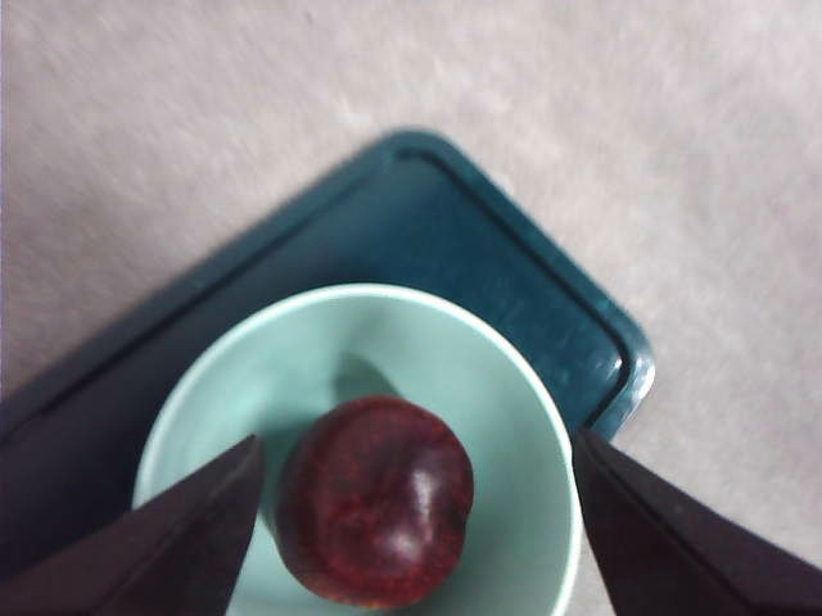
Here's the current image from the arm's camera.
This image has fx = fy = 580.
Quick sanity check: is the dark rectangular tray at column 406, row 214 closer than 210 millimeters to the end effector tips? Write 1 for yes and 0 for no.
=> 1
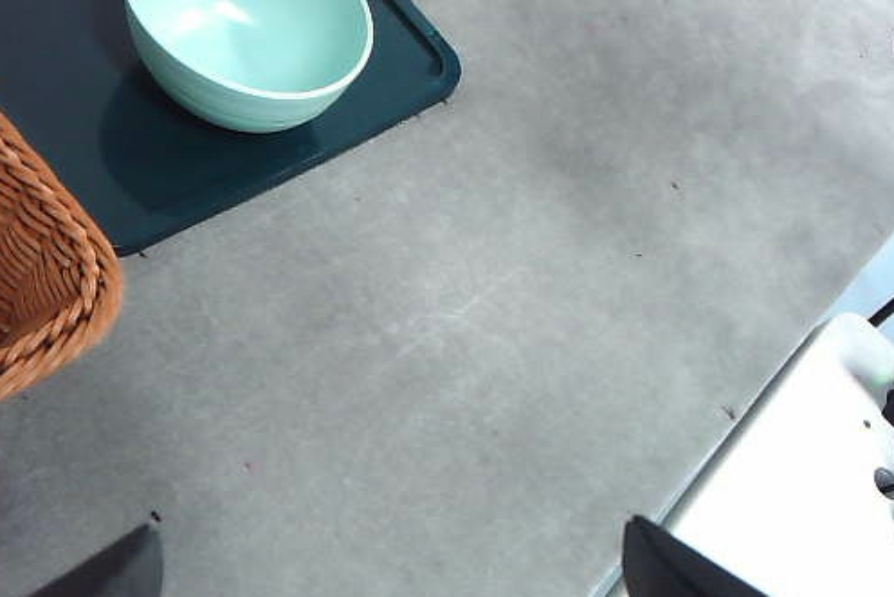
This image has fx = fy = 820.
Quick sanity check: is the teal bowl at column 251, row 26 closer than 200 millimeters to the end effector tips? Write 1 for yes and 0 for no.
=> 0
